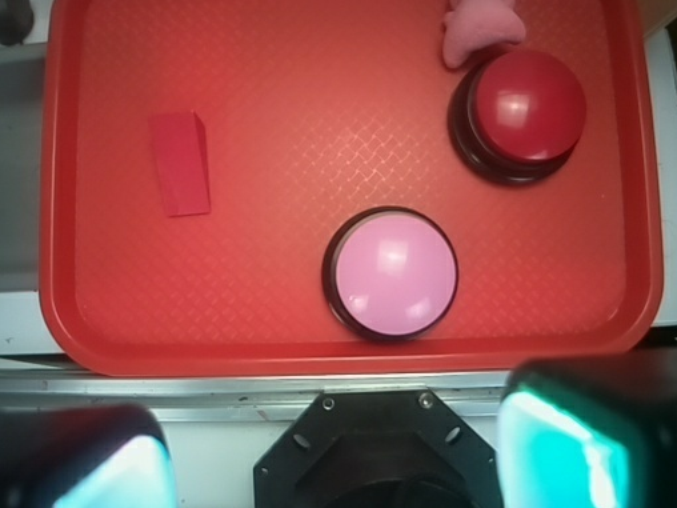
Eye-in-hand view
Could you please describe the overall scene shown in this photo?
The photo looks down on a red tray with a textured surface. On it are a pink dome-topped button and a red one, both with dark bases, along with a reddish block and a pink, soft-looking object at the top edge. Dark gripper parts appear at the bottom, with bright reflections on both sides.
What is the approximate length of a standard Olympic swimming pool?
50 metres
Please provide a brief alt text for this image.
A tray holding two round dome-topped buttons, a small block and a soft-looking object, viewed from above.
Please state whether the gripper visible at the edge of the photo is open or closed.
It is open.
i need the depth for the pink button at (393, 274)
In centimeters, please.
~25.3 centimetres.
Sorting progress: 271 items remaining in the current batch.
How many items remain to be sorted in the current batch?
There are 271 items remaining in the current batch.
